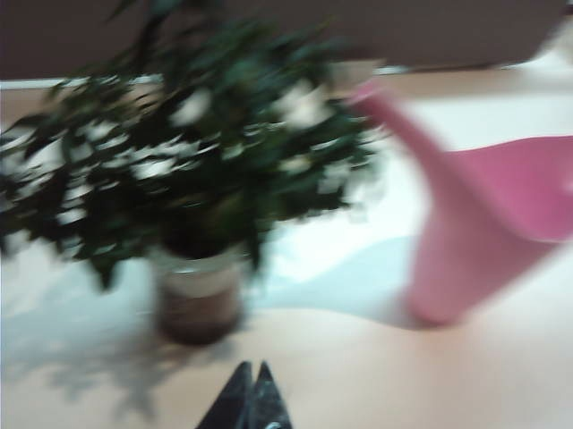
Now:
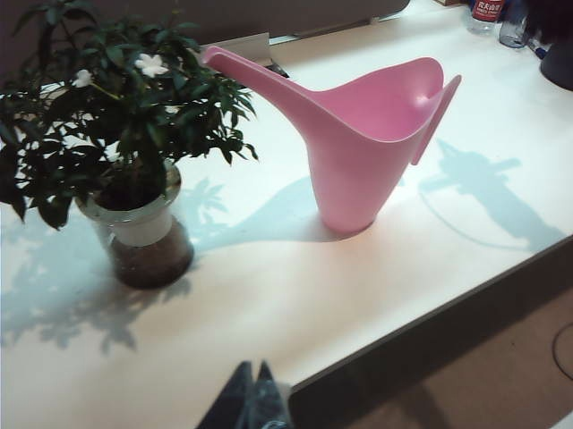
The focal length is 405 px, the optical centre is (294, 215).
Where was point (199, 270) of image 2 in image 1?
[248, 332]
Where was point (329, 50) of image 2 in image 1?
[436, 91]
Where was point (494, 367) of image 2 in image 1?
out of view
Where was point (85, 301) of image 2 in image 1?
[112, 345]
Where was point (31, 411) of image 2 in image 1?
out of view
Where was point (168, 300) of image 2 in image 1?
[210, 365]
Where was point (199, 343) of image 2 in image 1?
out of view
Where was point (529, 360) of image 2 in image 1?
out of view
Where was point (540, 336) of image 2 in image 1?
out of view
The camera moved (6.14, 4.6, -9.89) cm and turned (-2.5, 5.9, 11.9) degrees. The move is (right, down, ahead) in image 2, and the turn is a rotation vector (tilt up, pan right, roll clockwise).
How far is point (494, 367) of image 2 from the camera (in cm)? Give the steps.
Same point in image 1: out of view, so can't triangulate
Estimated depth ≈ 114.0 cm
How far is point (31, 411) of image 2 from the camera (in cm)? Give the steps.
Same point in image 1: out of view, so can't triangulate
Estimated depth ≈ 41.8 cm
